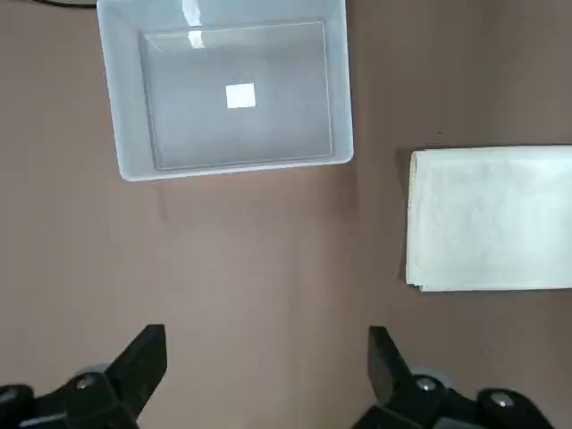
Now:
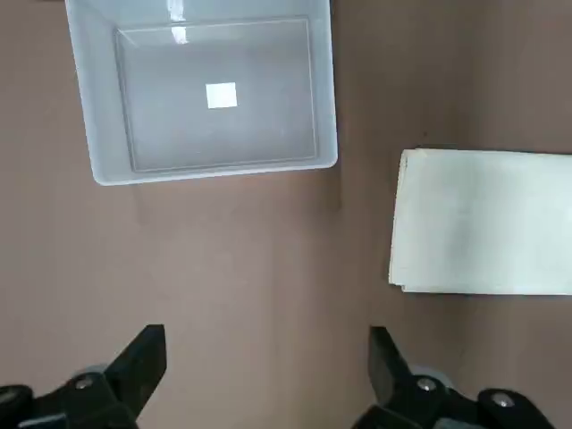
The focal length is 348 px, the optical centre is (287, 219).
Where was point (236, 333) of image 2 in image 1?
[253, 328]
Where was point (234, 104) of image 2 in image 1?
[252, 104]
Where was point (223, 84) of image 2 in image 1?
[242, 85]
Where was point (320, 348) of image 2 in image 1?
[335, 343]
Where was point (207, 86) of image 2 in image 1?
[227, 87]
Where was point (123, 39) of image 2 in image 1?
[148, 44]
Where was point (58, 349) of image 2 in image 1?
[83, 340]
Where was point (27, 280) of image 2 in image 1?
[55, 273]
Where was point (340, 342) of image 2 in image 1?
[356, 338]
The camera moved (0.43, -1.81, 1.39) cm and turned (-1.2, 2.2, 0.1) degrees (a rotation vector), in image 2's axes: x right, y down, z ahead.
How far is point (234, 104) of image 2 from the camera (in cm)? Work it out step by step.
In image 1: (252, 104)
Lens distortion: small
Corrected for the turn = (252, 104) rotated by (1.2, -2.2, -0.1) degrees = (238, 95)
Parallax in y = 95 - 104 = -9 px, too small to triangulate
Depth ≈ 54.4 cm
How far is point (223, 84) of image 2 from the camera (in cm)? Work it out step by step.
In image 1: (242, 85)
Lens distortion: small
Corrected for the turn = (242, 85) rotated by (1.2, -2.2, -0.1) degrees = (228, 76)
Parallax in y = 76 - 84 = -8 px, too small to triangulate
Depth ≈ 53.9 cm
